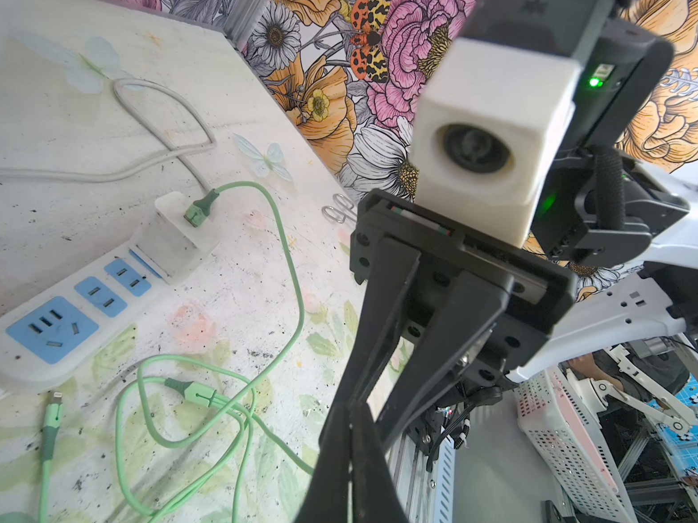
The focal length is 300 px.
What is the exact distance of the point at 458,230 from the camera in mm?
136

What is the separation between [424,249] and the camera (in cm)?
13.2

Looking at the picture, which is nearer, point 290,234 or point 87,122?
point 87,122

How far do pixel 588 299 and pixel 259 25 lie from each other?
0.830 metres

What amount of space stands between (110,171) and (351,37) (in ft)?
1.771

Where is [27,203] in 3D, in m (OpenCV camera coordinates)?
(-0.269, -0.045, 0.254)

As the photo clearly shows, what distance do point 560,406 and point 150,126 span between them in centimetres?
91.1

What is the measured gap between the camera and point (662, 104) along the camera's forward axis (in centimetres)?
49.4

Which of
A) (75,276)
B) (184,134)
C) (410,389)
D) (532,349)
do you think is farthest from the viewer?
(184,134)

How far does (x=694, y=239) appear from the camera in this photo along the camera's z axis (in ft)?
0.783

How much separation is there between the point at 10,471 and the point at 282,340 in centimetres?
22.2

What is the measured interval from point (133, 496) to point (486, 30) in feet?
1.031

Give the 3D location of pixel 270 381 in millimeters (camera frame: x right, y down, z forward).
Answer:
(-85, 122, 332)

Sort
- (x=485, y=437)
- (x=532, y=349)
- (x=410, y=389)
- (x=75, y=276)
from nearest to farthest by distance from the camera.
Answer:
(x=410, y=389) → (x=532, y=349) → (x=75, y=276) → (x=485, y=437)

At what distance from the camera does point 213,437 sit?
270 mm

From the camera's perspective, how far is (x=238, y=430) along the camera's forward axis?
28.6 centimetres

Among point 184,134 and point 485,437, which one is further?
point 485,437

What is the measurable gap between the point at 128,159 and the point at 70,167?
57 mm

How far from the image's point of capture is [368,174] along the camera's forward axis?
2.378 ft

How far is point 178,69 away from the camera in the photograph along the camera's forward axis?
0.478 m

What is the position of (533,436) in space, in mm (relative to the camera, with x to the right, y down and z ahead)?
(427, 378, 700)

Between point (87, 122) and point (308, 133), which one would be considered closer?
point (87, 122)

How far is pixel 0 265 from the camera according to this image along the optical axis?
8.87 inches
